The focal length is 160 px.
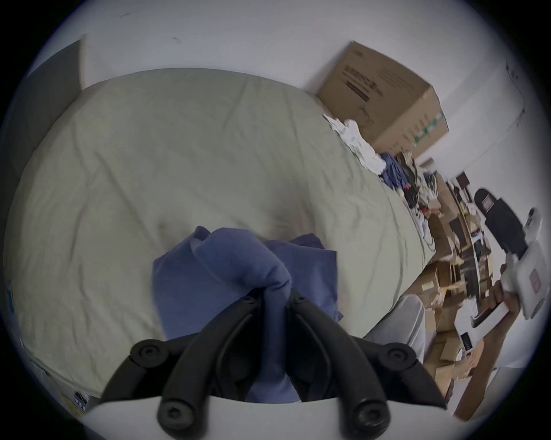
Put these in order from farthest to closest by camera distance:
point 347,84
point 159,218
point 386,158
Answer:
point 347,84 → point 386,158 → point 159,218

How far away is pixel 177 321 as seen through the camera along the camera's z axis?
15.9cm

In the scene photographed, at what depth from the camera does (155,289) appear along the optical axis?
0.171 metres

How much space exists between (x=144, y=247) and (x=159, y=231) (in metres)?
0.035

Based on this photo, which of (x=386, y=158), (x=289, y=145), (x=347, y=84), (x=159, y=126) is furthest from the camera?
(x=347, y=84)

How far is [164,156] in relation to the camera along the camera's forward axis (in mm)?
267

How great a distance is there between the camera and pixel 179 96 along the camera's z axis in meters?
0.368

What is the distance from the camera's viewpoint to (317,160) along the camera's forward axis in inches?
17.83

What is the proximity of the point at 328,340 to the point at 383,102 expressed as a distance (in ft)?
2.898

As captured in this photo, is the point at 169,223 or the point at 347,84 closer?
the point at 169,223

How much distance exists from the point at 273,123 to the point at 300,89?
672mm

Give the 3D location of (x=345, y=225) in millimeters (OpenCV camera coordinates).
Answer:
(171, 12, 378)

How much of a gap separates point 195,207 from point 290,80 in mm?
1024

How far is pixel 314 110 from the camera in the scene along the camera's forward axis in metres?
0.683

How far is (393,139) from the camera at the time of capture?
0.585m

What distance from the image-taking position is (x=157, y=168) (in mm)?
252

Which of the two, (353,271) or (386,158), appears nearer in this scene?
(353,271)

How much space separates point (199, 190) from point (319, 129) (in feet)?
1.756

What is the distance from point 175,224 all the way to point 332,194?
0.366m

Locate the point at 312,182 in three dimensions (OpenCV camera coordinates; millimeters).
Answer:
(93, -98, 397)

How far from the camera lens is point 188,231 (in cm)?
23.3

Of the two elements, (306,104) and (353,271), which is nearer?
(353,271)

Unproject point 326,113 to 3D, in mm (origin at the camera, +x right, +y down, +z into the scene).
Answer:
(280, -591, 740)
